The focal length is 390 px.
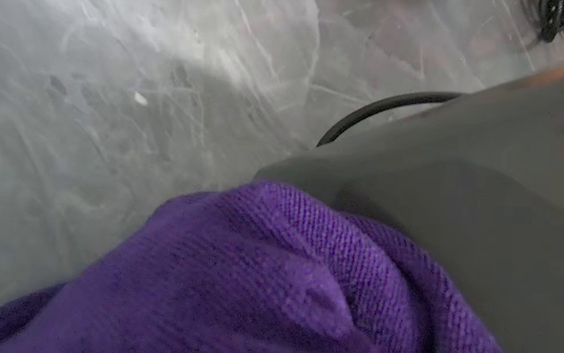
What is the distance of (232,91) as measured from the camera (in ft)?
0.671

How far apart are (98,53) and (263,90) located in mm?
76

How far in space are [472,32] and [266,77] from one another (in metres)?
0.216

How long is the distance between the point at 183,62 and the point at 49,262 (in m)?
0.098

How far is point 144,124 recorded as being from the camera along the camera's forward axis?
7.15 inches

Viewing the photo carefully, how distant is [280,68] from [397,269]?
163 millimetres

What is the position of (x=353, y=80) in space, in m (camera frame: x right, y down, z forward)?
(0.047, -0.057, 0.248)

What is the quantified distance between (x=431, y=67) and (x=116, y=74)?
0.218 m

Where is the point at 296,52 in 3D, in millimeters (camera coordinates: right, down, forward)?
(10, -66, 228)

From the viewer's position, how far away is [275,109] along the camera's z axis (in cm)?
21.6

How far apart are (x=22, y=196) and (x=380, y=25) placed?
224 millimetres

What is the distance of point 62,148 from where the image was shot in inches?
6.52

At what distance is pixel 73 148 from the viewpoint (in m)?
0.167

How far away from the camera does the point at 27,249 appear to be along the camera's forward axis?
15.5 cm

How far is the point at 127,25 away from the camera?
18.4cm

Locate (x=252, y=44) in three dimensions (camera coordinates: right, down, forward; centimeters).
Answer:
(-1.4, -6.5, 21.4)

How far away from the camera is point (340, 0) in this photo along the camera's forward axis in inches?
9.82

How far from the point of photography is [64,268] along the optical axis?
6.28 inches
